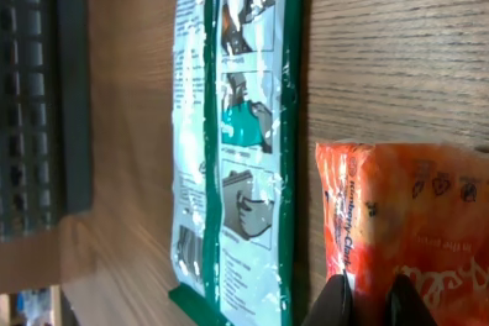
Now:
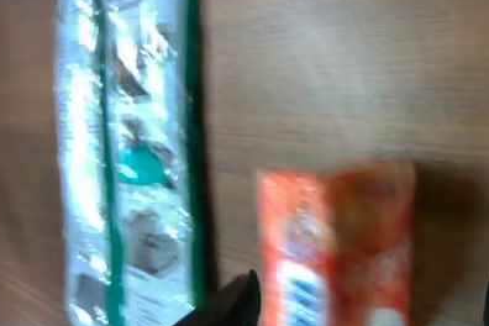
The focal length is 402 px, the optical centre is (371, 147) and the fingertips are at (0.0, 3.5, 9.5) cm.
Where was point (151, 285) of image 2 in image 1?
[241, 248]
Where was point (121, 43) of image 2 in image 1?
out of view
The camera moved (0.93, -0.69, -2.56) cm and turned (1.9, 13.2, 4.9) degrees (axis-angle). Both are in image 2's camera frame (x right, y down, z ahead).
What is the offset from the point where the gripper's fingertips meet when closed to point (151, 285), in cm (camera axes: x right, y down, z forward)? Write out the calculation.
Match in image 1: (241, 248)
Lens distortion: small, but the shift is too small to rely on once the turn is undone
Depth ~ 21.4 cm
Right of the camera ~ -11.9 cm
Down from the camera ~ 7.5 cm
From the fingertips = (right, down, depth) - fingertips = (-11.9, 7.5, 21.4) - (0.0, 3.5, 9.5) = (-11.9, 4.0, 11.9) cm
Between the fingers? no
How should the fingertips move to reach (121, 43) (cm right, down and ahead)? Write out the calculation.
Match in image 1: out of view, so can't triangulate
Depth ~ 21.2 cm
Right of the camera = (x - centre x) * depth / focal length = (121 - 371) * 21.2 / 402 = -13.2 cm
Down from the camera = (y - centre y) * depth / focal length = (43 - 147) * 21.2 / 402 = -5.5 cm
From the fingertips = (right, down, depth) - fingertips = (-13.2, -5.5, 21.2) - (0.0, 3.5, 9.5) = (-13.2, -9.0, 11.7) cm
Between the fingers? no
